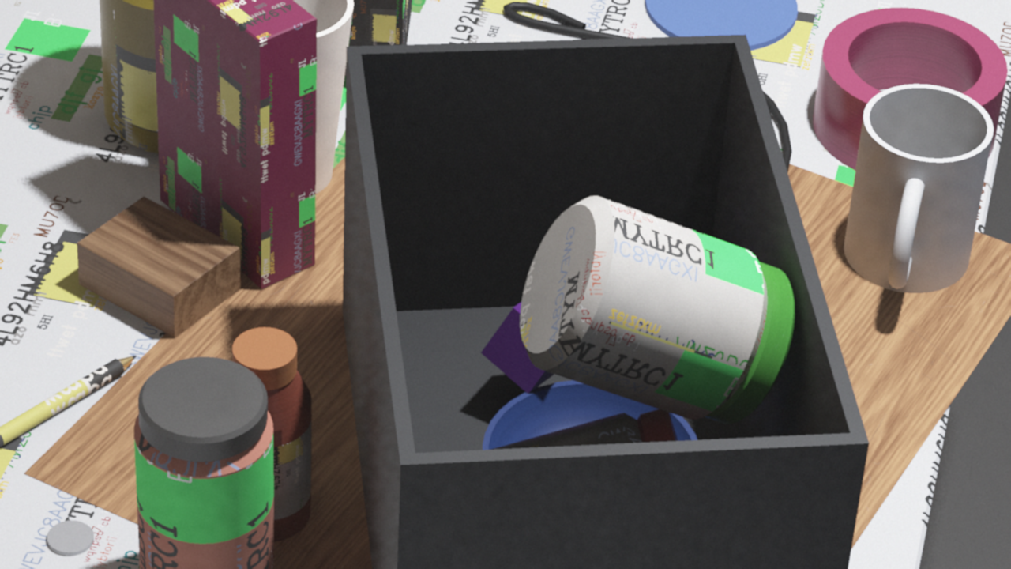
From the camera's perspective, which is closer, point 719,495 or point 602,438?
point 719,495

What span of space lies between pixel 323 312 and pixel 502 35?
276 mm

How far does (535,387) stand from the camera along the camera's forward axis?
1.530 meters

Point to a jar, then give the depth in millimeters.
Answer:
(655, 313), 1354 millimeters

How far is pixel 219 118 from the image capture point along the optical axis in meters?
1.584

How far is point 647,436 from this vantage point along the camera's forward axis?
139.4 centimetres

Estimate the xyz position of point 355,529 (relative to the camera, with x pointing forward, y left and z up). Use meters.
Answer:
(1.487, 0.073, -0.119)

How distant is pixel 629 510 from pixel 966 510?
1435 mm

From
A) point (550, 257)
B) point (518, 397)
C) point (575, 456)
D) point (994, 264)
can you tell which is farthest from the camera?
point (994, 264)

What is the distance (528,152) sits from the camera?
155.1 cm

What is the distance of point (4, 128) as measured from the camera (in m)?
1.720

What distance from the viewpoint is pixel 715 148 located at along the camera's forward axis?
156.3 cm

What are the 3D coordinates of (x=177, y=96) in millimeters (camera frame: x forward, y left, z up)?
(1611, 173, 99)

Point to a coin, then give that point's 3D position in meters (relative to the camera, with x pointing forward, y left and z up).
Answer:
(70, 537), at (1.472, 0.209, -0.122)

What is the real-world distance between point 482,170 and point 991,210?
1.554 metres

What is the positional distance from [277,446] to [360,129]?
15.6cm

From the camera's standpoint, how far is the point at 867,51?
1.762m

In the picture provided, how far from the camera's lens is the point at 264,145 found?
5.123ft

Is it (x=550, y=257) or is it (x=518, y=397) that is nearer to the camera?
(x=550, y=257)
